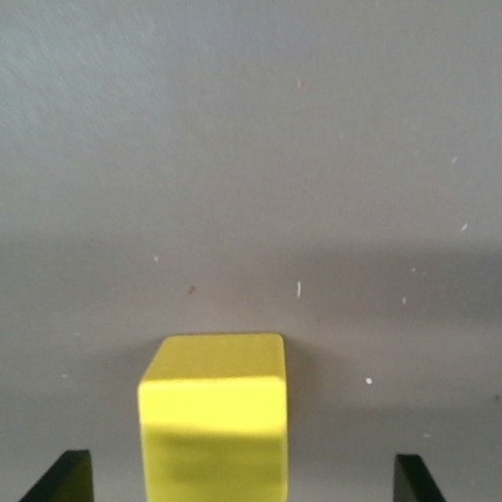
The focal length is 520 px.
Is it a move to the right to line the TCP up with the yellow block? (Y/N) N.
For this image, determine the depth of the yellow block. Roughly 17.2 cm from the viewpoint.
